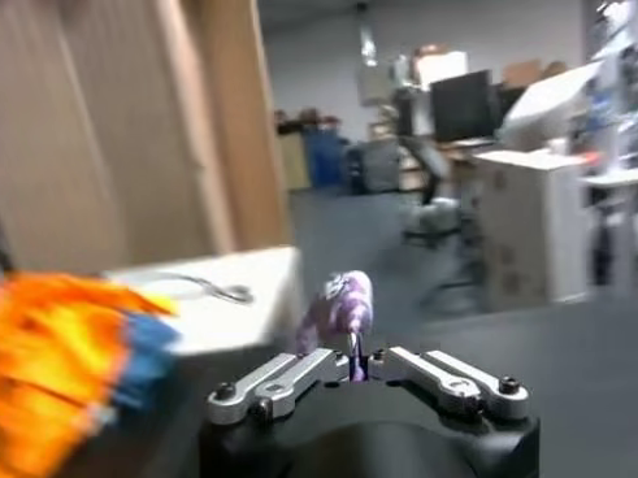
- the point at x=450, y=100 or the point at x=153, y=459 nearer camera: The point at x=153, y=459
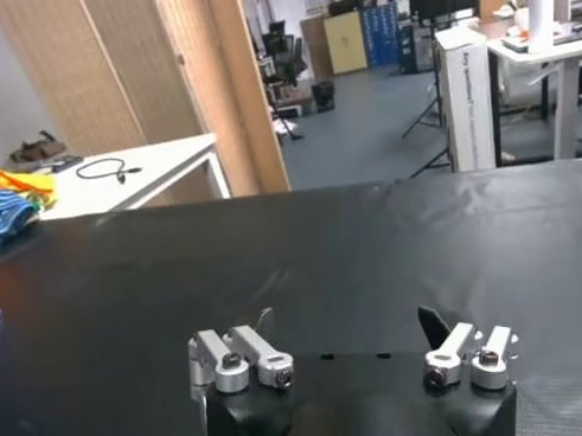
- the point at x=279, y=242 or the point at x=32, y=58 nearer camera: The point at x=279, y=242
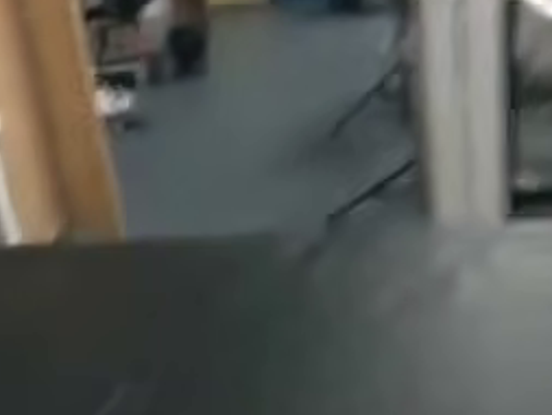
- the point at x=49, y=121 or the point at x=171, y=97 nearer camera: The point at x=49, y=121
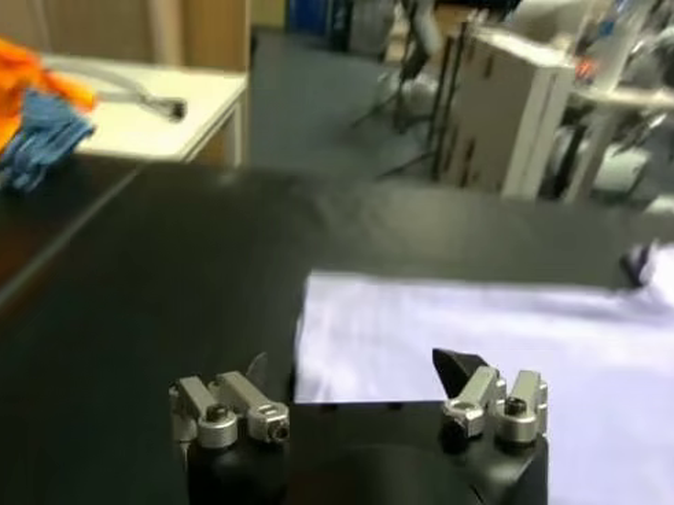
- the T-shirt at pixel x=553, y=371 or the point at x=168, y=412 nearer camera: The point at x=168, y=412
